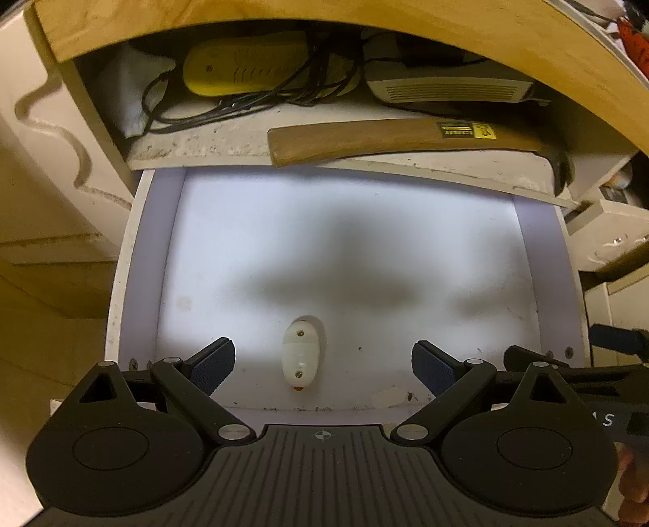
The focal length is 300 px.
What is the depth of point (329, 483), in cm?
4.6
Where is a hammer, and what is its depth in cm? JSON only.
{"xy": [390, 140], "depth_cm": 21.1}
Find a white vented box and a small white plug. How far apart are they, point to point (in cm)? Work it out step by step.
White vented box: pixel (450, 87), depth ≈ 21.7 cm
Small white plug: pixel (300, 357), depth ≈ 23.7 cm
Gap in the image plane ≈ 26.9 cm
Depth gap = 23.7 − 21.7 = 2.0 cm
Straight-line distance = √(gap in the image plane² + depth gap²) = √(26.9² + 2.0²) = 27.0 cm
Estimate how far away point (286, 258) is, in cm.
28.6
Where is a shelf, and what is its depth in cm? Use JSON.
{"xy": [227, 150], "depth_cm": 21.7}
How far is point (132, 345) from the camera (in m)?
0.199
